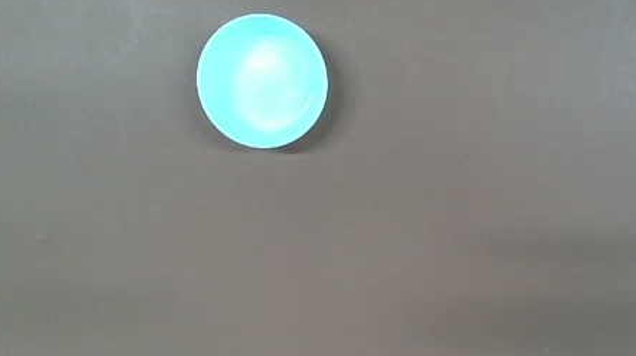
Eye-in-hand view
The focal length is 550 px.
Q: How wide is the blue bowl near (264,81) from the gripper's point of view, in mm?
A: 123
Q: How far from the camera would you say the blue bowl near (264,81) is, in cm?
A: 54.3
